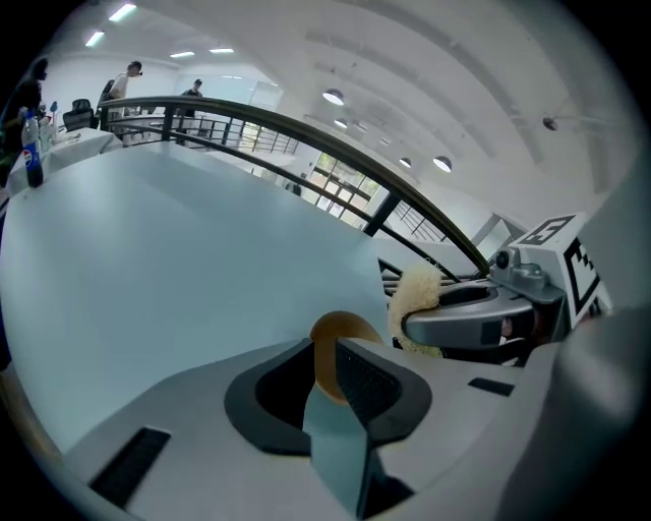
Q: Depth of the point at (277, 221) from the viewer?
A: 39.5 cm
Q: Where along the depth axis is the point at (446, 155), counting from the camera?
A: 344.8 cm
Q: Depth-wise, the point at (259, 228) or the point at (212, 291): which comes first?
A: the point at (212, 291)
